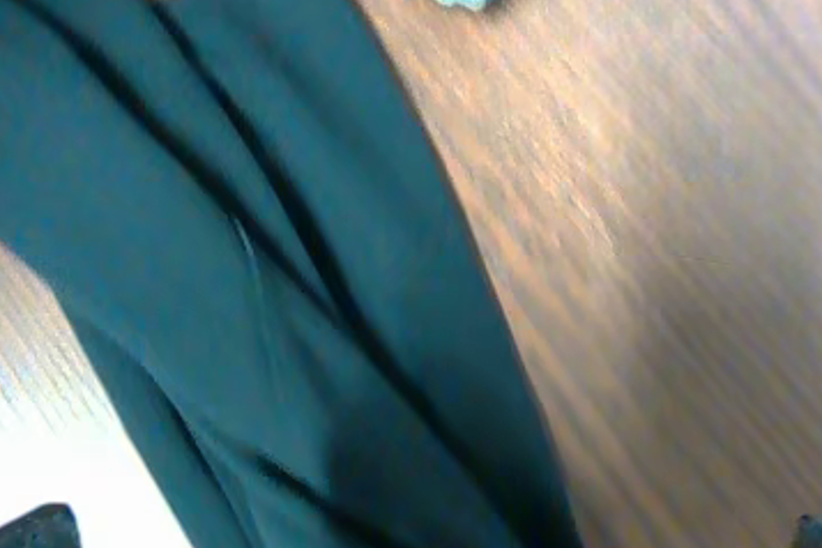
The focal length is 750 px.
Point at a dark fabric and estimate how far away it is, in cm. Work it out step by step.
Location: (176, 141)
Opposite edges: (137, 445), (457, 205)
Size in the image = √((457 - 137)² + (445 - 205)²) = 400 px
Actual size ≈ 12.3 cm
Depth = focal length · actual size / size in the image = 750 · 12.3 / 400 = 23.1 cm
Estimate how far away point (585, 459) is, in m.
0.232
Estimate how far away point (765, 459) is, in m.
0.241
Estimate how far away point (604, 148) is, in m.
0.264
